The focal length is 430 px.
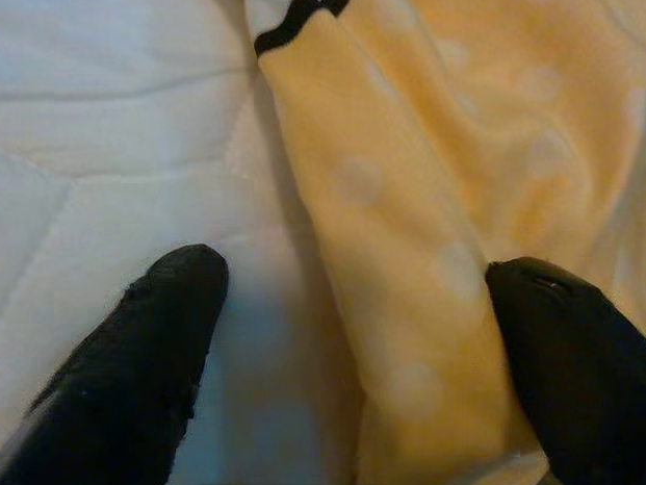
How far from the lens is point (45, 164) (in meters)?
0.094

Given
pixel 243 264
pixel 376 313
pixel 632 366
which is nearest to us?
pixel 632 366

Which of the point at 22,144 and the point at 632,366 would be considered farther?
the point at 22,144

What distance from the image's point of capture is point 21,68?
0.099 m

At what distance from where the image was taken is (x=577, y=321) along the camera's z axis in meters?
0.070

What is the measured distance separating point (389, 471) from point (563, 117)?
0.095m

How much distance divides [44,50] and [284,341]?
0.091 meters

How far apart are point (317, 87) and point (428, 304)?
1.99 inches

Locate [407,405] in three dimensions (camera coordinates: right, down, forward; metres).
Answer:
(0.016, 0.031, 0.081)

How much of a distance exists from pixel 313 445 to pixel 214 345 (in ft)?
0.110

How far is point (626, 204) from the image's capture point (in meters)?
0.112

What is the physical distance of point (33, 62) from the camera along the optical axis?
100mm

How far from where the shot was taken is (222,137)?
4.31 inches

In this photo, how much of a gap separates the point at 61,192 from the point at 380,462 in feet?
0.295

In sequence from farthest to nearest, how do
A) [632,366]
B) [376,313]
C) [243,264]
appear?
1. [243,264]
2. [376,313]
3. [632,366]

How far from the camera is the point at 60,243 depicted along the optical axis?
93 millimetres

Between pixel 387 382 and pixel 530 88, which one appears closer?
pixel 387 382

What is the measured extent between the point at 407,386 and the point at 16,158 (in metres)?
0.096

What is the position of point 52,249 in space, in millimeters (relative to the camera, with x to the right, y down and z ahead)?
(-59, 2, 93)

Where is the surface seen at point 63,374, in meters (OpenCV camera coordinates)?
(-0.038, 0.020, 0.063)

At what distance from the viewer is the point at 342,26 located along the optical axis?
94 millimetres

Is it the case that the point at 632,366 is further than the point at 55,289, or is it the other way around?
the point at 55,289

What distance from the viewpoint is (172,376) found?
69mm
